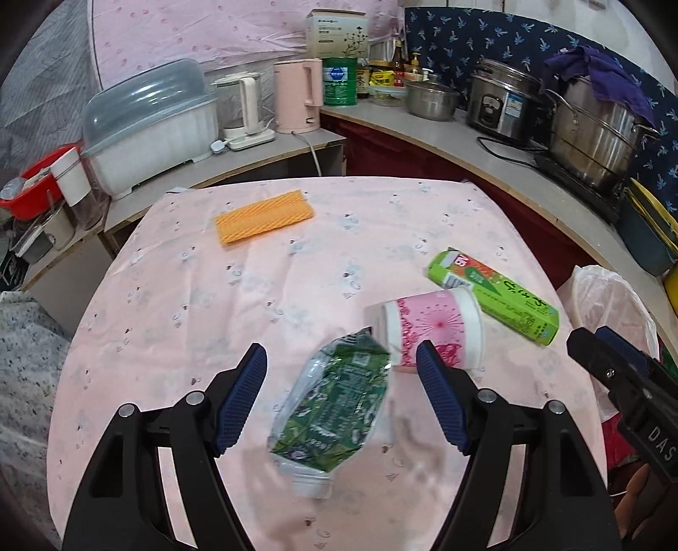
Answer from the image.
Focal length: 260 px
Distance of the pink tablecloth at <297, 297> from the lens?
It's about 0.27 m away.
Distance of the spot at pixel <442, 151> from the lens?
It's about 0.50 m away.
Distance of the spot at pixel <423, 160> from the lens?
It's about 0.59 m away.
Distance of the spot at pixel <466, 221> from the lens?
It's about 0.37 m away.
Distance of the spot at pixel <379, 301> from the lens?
It's about 0.27 m away.
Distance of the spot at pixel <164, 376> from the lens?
It's about 0.21 m away.
